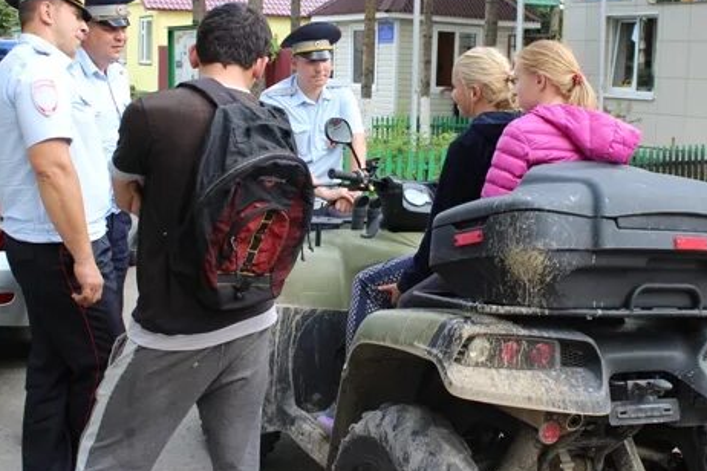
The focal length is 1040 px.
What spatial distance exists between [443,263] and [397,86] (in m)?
26.6

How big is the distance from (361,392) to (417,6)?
15481mm

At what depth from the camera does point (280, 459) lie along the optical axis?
4.84m

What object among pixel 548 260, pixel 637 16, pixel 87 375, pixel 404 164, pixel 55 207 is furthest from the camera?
pixel 637 16

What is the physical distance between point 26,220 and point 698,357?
2.43 m

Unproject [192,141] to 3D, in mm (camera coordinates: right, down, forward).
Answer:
(-445, -260, 2873)

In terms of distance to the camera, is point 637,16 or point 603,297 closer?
point 603,297

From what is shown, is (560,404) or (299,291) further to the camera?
(299,291)

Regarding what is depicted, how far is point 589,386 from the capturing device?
2.82 metres

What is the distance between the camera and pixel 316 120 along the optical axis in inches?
217

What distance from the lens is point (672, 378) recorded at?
3.04 m

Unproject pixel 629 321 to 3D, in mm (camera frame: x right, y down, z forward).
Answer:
(810, 253, 3063)

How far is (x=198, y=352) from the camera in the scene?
2995mm

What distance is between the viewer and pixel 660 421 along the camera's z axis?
9.70 feet

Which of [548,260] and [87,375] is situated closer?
[548,260]

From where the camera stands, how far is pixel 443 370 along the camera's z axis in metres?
2.82

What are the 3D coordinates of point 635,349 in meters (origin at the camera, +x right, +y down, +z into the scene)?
(0.81, 0.32, 2.98)

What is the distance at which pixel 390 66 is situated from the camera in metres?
29.6

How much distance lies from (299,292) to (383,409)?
3.46ft

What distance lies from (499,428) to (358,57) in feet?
92.7

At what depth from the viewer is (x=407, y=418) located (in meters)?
3.18

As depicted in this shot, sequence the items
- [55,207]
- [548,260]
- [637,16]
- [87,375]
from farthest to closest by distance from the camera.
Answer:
[637,16]
[87,375]
[55,207]
[548,260]

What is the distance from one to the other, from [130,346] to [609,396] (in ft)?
4.42
